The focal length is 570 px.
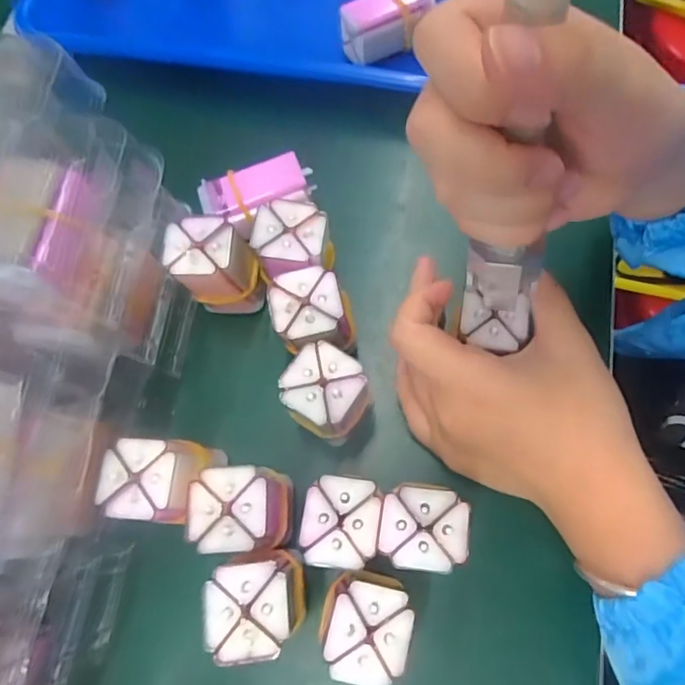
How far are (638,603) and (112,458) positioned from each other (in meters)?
0.22

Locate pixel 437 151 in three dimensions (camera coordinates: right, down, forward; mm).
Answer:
(31, -60, 174)

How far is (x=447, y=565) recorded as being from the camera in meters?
0.22

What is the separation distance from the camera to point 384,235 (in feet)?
1.12

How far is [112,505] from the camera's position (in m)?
0.25

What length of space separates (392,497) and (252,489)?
0.191ft

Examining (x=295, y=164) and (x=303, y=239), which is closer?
(x=303, y=239)

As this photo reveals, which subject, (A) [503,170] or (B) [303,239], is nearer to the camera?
(A) [503,170]

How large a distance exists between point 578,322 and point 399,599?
0.14 meters

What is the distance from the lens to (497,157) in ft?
0.54

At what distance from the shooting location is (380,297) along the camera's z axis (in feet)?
1.08

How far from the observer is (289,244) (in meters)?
0.28

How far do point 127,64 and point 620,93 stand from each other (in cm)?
34.1

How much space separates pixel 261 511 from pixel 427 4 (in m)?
0.32

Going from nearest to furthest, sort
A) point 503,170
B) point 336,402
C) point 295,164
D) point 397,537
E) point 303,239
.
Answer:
point 503,170
point 397,537
point 336,402
point 303,239
point 295,164

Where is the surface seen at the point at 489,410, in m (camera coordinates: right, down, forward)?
(0.065, 0.029, 0.242)

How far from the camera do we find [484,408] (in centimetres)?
24.3

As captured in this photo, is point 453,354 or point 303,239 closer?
point 453,354

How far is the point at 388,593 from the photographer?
0.732 feet

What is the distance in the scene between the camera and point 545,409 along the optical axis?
238 mm

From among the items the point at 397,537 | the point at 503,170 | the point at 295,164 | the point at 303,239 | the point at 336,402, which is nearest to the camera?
the point at 503,170

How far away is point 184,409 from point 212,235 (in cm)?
9.9

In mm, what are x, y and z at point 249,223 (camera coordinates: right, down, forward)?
(-49, -67, 322)
